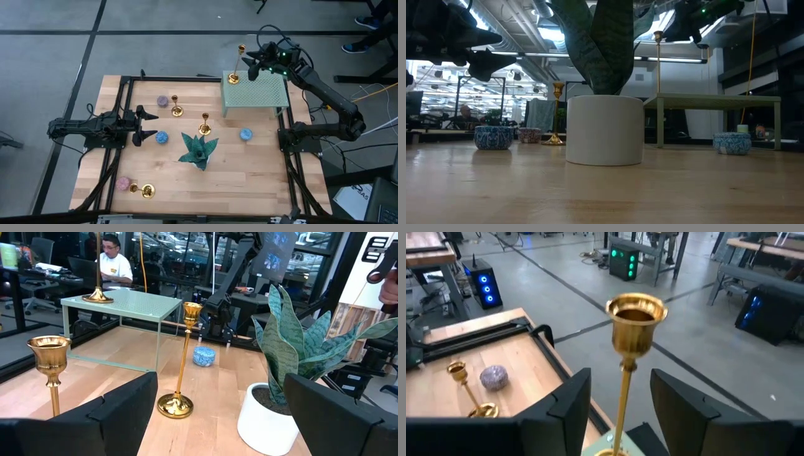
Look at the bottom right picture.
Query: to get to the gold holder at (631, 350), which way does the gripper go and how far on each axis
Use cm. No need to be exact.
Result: 0 centimetres right, 1 centimetre up, 1 centimetre forward
